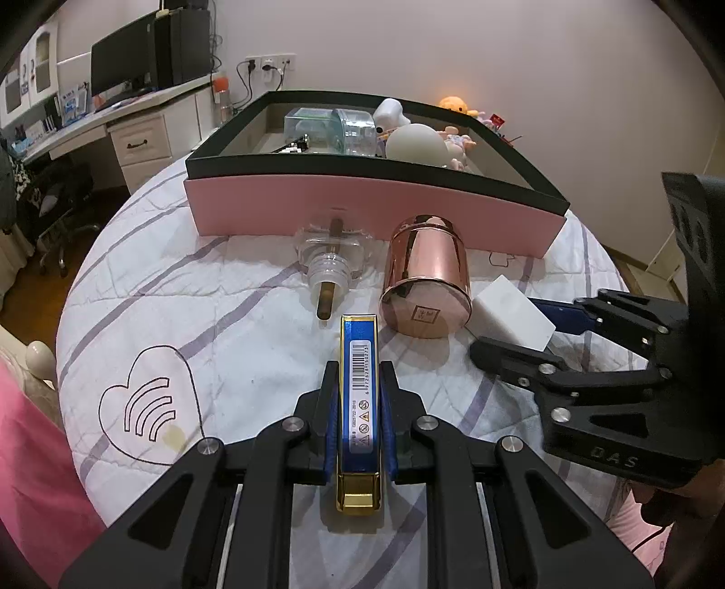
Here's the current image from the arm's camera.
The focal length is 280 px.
| the copper canister vs pixel 271,126 closest | The copper canister. |
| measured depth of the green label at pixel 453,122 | No green label visible. |
| the pink storage box at pixel 362,209/pixel 179,387 closer to camera | Pixel 179,387. |
| pixel 496,191 distance from viewpoint | 161 millimeters. |
| pixel of the charger | 507,312 |
| distance from camera to pixel 449,85 | 1008 millimeters. |
